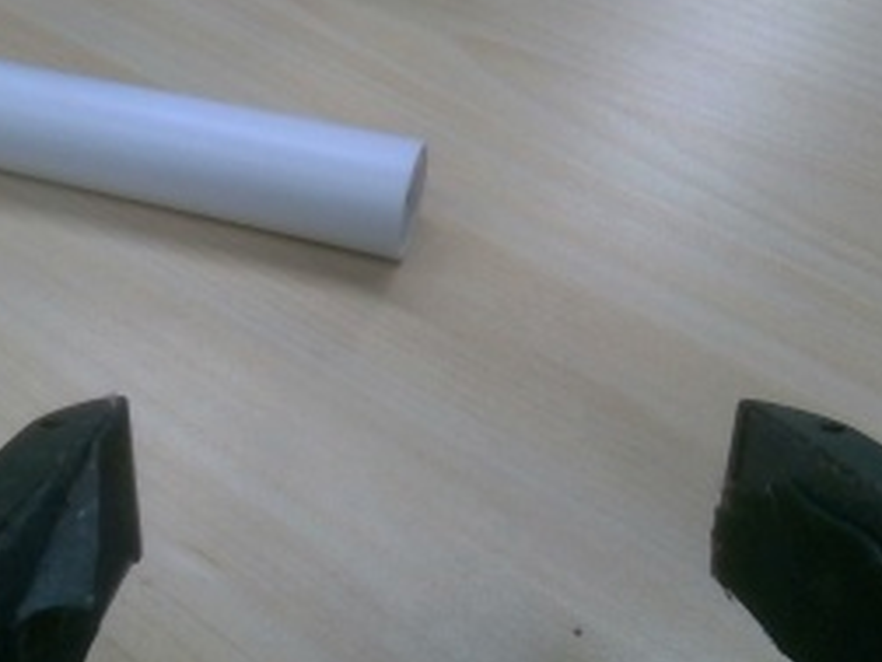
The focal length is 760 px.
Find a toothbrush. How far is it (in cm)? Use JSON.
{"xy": [299, 176], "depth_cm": 16.7}
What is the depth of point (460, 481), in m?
0.148
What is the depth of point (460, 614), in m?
0.135
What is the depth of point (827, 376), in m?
0.159
